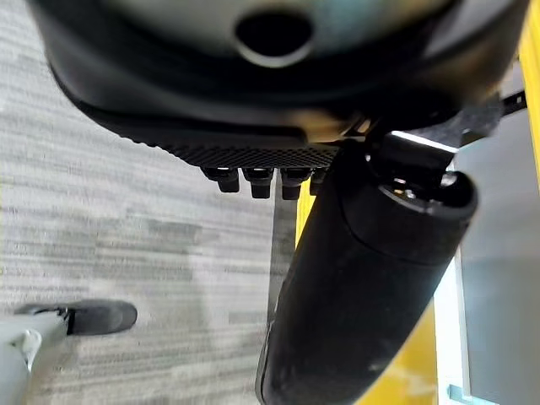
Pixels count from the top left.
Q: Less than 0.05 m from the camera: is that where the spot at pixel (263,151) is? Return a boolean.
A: False
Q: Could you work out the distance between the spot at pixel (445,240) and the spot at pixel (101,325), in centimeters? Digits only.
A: 63.2
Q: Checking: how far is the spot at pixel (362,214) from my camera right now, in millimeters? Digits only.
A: 75
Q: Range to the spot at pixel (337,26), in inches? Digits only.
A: 1.8
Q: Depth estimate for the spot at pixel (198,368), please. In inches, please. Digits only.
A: 23.4
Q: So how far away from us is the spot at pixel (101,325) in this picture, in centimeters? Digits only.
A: 50.7
